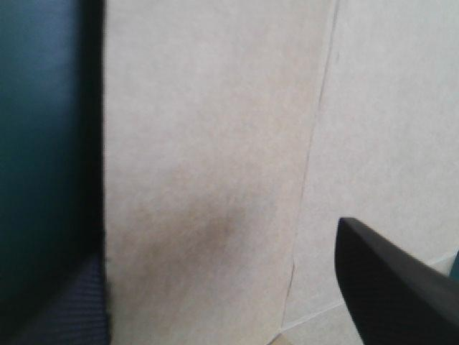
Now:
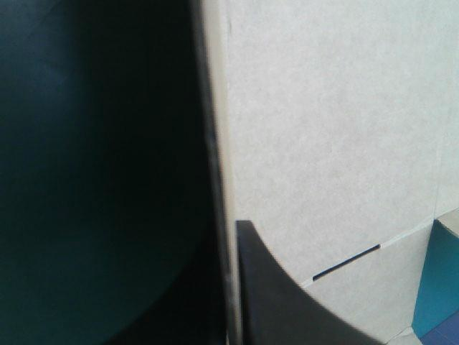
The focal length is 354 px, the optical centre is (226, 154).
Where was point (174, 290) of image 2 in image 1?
on the gripper
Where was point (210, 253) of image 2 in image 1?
on the gripper
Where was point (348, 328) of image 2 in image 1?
on the gripper
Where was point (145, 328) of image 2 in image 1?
on the gripper
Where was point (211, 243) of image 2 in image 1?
on the gripper
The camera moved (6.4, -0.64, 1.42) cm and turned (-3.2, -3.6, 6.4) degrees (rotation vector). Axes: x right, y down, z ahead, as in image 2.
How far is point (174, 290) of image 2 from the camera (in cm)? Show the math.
Same point in image 1: it moves with the camera, so can't triangulate
Depth by eye ≈ 7.8 cm
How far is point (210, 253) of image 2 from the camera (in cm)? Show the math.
Same point in image 1: it moves with the camera, so can't triangulate
Depth by eye ≈ 9.3 cm
